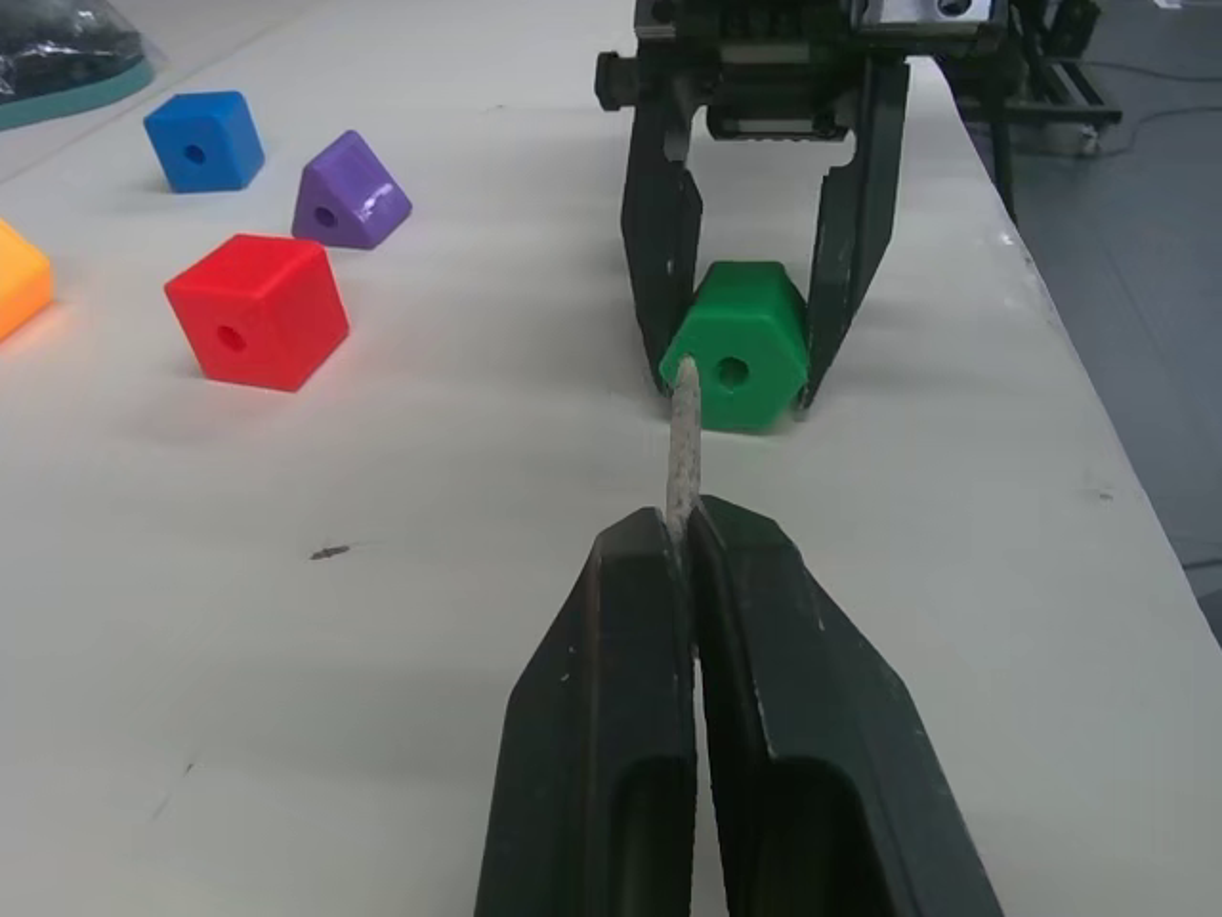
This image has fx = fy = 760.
How much is the width of the small green plastic block at (736, 342)? A rough figure will do.
31 mm.
